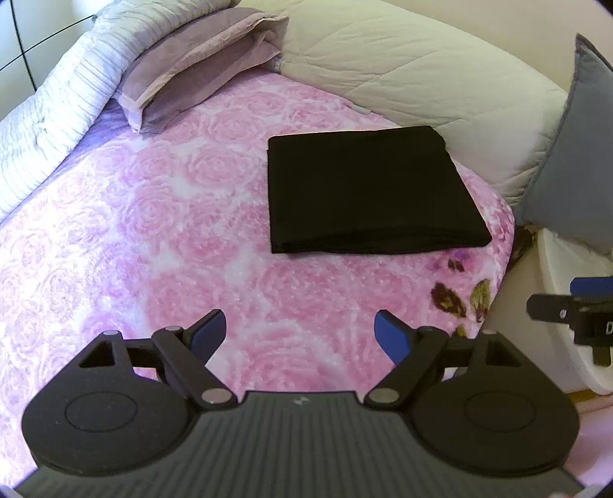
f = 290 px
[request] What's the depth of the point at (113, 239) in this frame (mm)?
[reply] 392
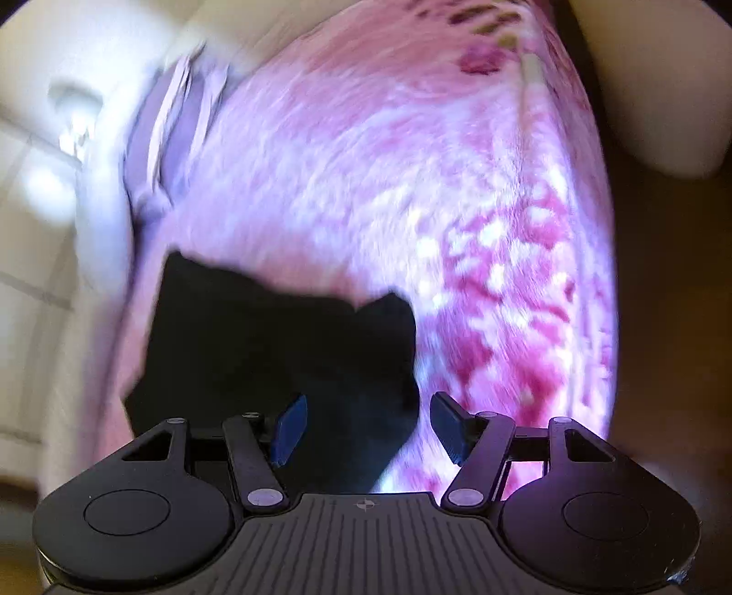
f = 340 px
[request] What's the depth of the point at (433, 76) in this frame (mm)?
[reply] 278
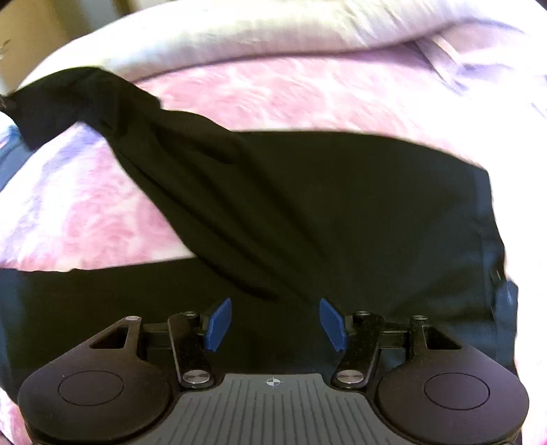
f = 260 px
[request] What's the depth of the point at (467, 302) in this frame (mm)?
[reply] 218
